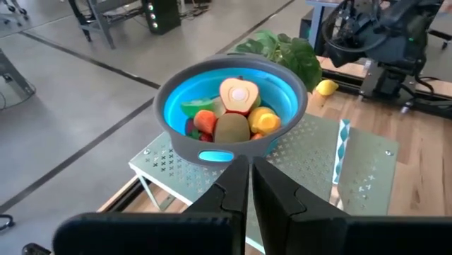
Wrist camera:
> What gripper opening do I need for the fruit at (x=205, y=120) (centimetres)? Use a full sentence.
To fit around the fruit at (x=205, y=120), the fingers should spread 2.8 centimeters.
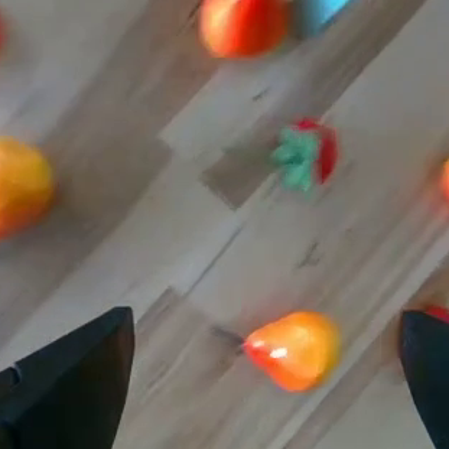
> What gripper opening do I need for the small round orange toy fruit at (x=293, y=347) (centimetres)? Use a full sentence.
To fit around the small round orange toy fruit at (x=293, y=347), the fingers should spread 3.2 centimeters.
